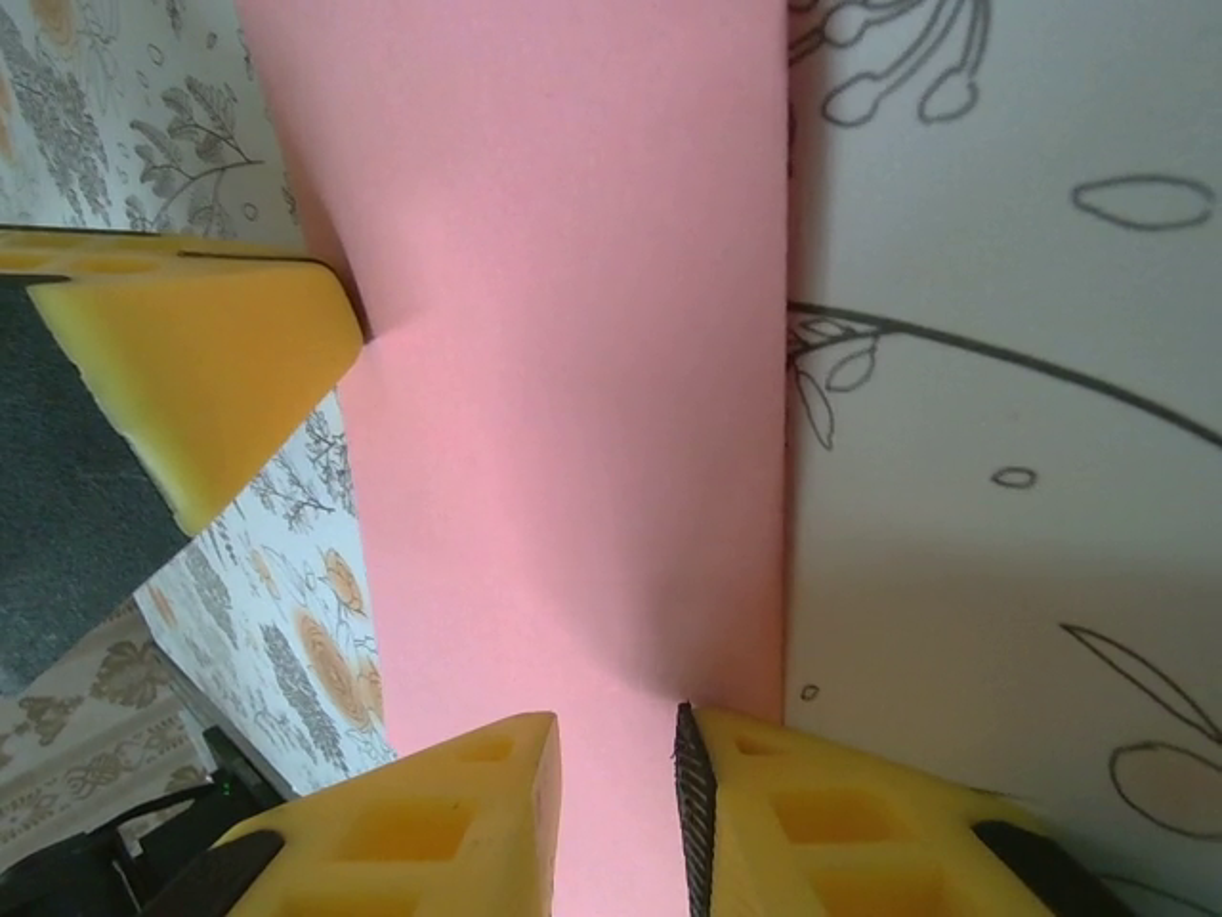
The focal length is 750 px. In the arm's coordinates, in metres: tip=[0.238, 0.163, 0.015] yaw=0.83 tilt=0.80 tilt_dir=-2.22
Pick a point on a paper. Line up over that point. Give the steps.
Paper: pixel (573, 344)
Spot straight below the gripper: (652, 720)
Error right in the picture ≈ -0.012 m
Error up in the picture ≈ 0.047 m
Picture right, in the arm's axes = (cos(yaw), sin(yaw)) = (cos(0.83), sin(0.83)) = (0.675, 0.738)
Picture up, in the arm's axes = (-sin(yaw), cos(yaw)) = (-0.738, 0.675)
Move = error right × picture right + error up × picture up = -0.012 × (0.675, 0.738) + 0.047 × (-0.738, 0.675) = (-0.043, 0.023) m
Goal = tip + move = (0.238, 0.163) + (-0.043, 0.023) = (0.195, 0.186) m
Distance to move = √((-0.043)² + 0.023²) = 0.049 m
Lined up already (within 0.02 m)? 0.049 ≥ 0.02, so no
